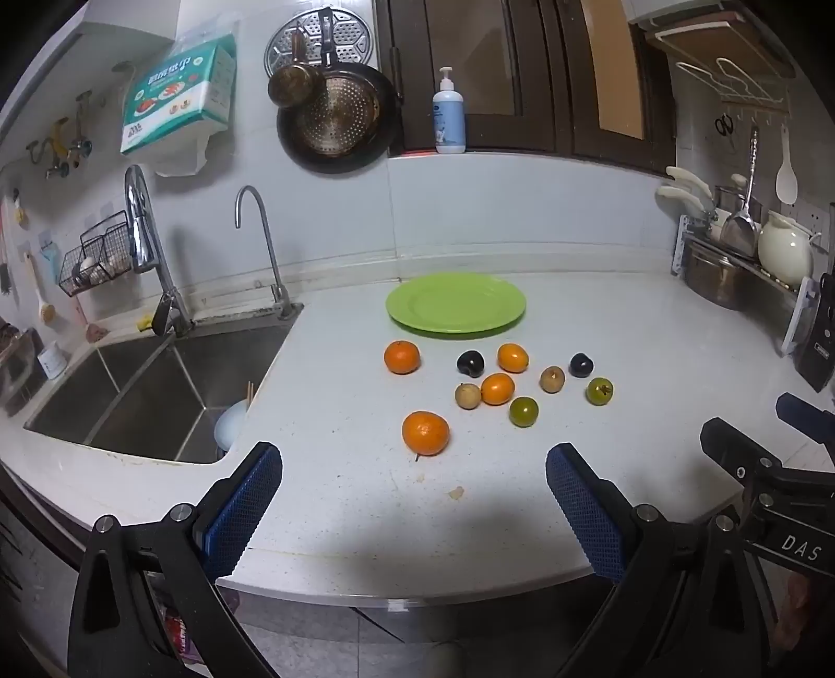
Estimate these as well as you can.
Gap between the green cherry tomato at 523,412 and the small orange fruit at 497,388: 1.6 centimetres
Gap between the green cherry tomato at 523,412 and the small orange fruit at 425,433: 6.4 centimetres
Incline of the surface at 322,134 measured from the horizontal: 86°
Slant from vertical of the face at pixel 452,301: 87°
